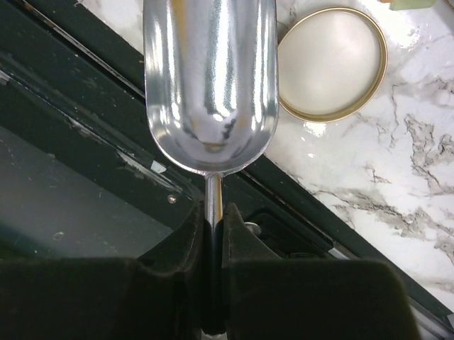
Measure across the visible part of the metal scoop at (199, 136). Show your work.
Actual span ≈ 5.1 cm
Edge pixels: (153, 138), (272, 135)
Span in the image = √((272 - 153)² + (138 - 135)²) = 119 px
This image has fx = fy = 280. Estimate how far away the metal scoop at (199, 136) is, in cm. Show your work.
Depth = focal length · actual span / span in the image = 280 · 5.1 / 119 = 12.0 cm
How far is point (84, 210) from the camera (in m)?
0.350
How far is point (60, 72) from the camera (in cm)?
24.7
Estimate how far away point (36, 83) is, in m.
0.255
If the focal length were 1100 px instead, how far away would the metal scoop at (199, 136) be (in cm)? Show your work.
Depth = focal length · actual span / span in the image = 1100 · 5.1 / 119 = 47.1 cm
